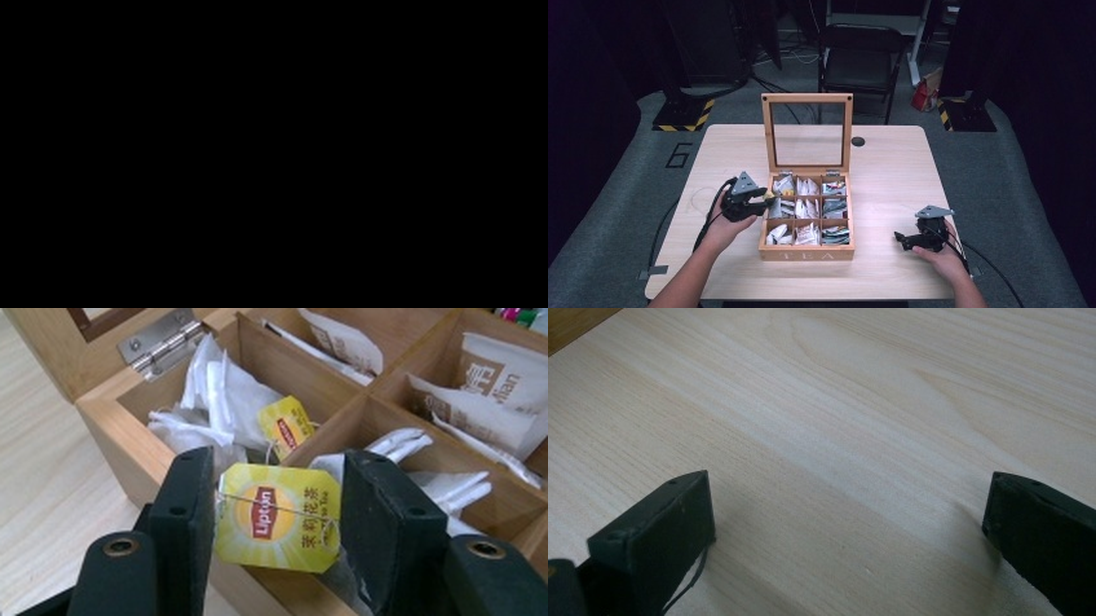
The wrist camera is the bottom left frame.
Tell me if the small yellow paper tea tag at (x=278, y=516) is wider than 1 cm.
Yep.
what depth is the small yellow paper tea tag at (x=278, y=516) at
About 9.9 cm.
